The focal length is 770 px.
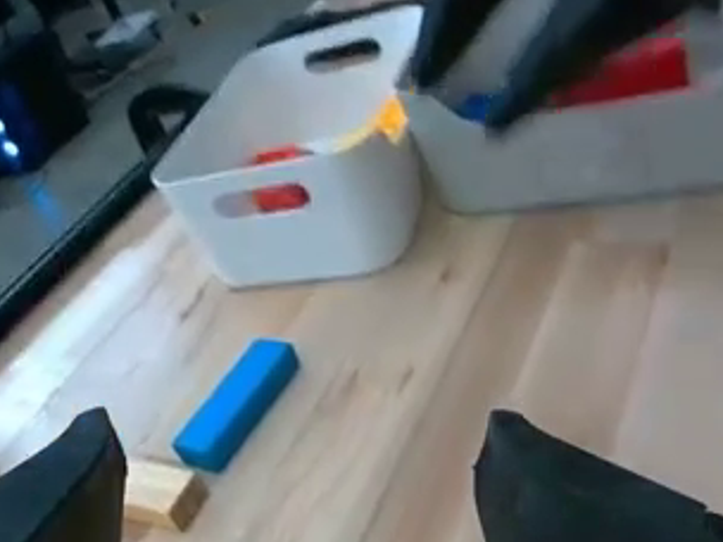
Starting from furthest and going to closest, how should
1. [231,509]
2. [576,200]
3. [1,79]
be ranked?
1. [1,79]
2. [576,200]
3. [231,509]

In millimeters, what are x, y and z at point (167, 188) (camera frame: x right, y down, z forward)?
(-112, -47, 436)

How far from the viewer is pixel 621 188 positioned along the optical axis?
425mm

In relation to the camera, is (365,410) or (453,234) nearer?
(365,410)

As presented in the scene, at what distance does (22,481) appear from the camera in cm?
7.5

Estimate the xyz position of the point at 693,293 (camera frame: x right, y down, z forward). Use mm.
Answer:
(141, 11, 362)

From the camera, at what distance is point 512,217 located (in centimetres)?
45.0

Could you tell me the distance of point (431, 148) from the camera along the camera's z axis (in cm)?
44.3

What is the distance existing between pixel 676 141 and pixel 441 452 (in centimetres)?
19.4

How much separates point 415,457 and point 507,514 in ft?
0.765

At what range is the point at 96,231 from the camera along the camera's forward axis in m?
0.597

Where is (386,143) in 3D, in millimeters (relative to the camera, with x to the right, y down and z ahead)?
(11, -66, 415)

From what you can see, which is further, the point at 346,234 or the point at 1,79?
the point at 1,79

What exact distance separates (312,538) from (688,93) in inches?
10.34

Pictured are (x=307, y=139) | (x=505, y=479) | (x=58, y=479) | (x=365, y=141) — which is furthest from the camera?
(x=307, y=139)

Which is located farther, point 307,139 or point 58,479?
point 307,139

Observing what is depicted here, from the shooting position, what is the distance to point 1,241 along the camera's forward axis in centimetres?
315.5

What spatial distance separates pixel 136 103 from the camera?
0.739 metres

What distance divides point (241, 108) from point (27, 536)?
508mm

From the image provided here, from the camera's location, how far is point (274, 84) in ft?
1.878

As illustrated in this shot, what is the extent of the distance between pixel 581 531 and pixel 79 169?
3.798m

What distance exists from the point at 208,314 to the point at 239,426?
0.394ft

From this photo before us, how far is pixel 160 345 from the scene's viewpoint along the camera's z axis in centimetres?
44.9
